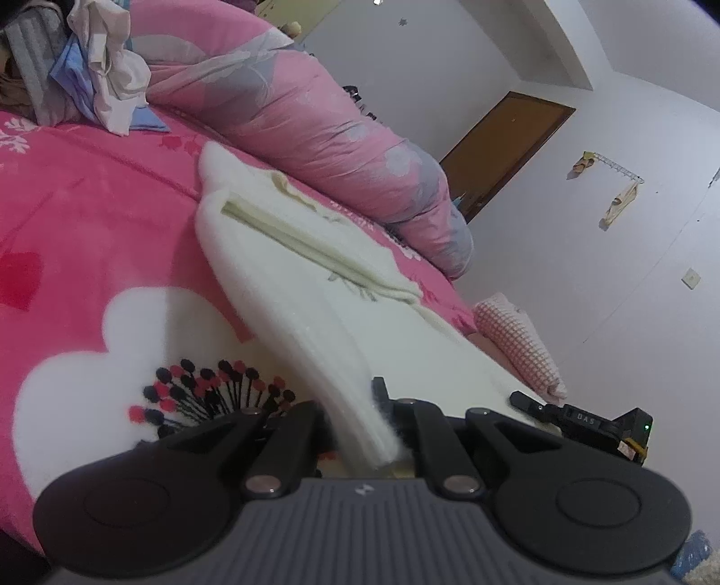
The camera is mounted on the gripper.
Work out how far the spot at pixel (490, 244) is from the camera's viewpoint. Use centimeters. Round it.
205
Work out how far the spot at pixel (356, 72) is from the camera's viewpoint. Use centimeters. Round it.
213
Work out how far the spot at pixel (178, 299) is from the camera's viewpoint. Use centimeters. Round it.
22
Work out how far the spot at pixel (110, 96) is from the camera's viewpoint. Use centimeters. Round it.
30
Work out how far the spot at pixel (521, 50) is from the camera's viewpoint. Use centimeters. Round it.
208
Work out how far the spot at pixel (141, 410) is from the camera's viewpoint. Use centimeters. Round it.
14
